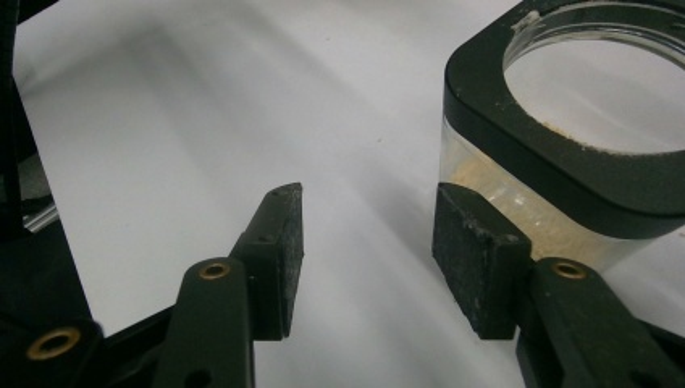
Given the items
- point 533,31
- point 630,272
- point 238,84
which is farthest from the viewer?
point 238,84

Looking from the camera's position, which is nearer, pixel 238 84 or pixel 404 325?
pixel 404 325

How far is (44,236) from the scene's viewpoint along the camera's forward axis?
27.8cm

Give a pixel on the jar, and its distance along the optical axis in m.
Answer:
(566, 146), 0.084 m

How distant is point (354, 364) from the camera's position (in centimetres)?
14.7

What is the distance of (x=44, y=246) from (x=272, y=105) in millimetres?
212

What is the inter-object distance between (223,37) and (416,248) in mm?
228

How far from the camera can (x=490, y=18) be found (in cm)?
22.7

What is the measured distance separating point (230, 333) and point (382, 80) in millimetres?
196

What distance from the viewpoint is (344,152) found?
0.20 meters

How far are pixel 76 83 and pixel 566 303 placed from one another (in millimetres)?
369

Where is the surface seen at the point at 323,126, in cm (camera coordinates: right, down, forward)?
(-1.1, -4.0, 21.3)

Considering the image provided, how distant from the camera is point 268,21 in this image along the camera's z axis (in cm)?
27.7

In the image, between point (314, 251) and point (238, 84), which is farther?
point (238, 84)

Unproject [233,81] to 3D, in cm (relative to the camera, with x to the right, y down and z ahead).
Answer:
(-7.8, -8.0, 25.1)

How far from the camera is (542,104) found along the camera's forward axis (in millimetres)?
187

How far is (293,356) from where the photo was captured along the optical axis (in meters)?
0.15

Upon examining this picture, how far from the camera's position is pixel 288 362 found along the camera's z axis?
15.3 centimetres
